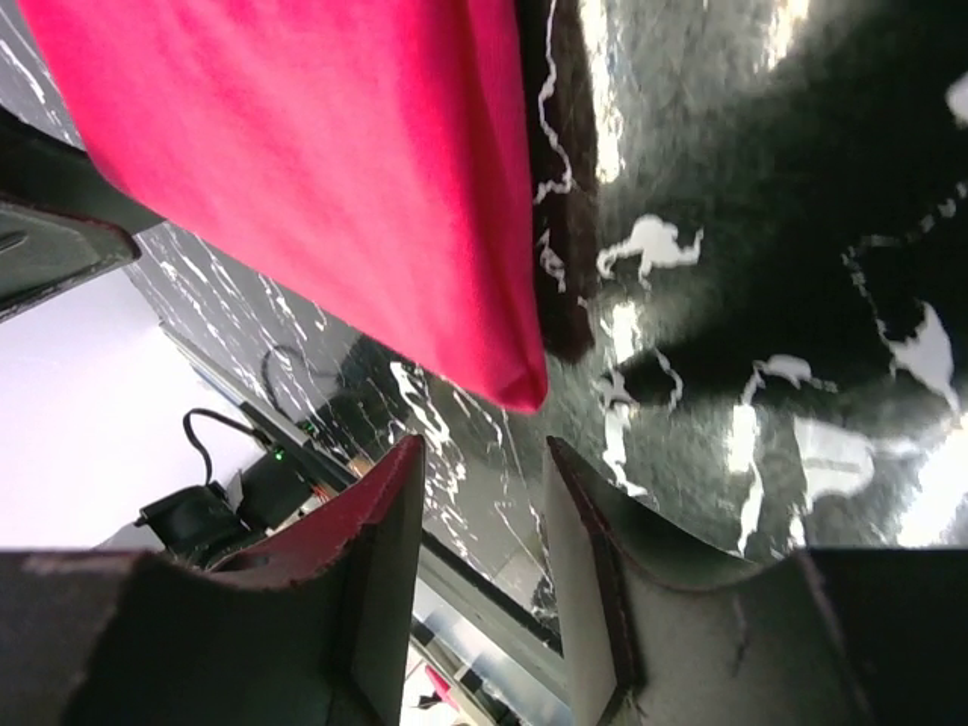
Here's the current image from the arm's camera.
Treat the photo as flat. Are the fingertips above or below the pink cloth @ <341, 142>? Below.
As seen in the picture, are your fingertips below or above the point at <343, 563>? Above.
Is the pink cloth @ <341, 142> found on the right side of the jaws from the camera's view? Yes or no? No.
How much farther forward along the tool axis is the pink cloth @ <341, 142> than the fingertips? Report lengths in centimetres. Approximately 2.3 cm.
